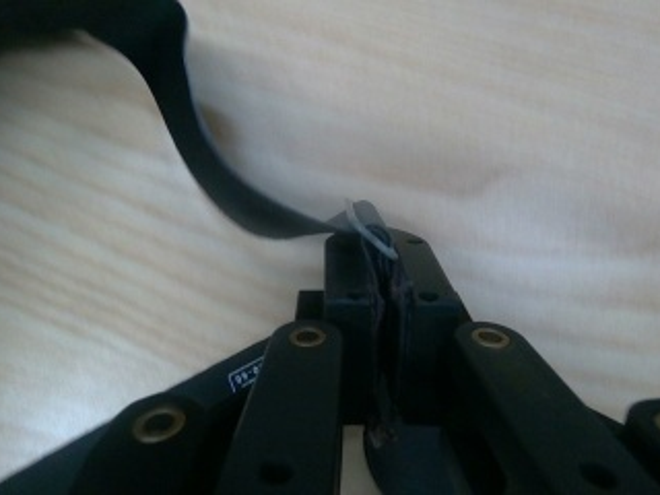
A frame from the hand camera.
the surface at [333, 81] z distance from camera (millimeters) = 140
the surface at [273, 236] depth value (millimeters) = 114
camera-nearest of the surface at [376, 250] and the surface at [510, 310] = surface at [376, 250]
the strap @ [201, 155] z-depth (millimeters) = 122
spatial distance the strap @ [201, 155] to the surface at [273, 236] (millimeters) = 31
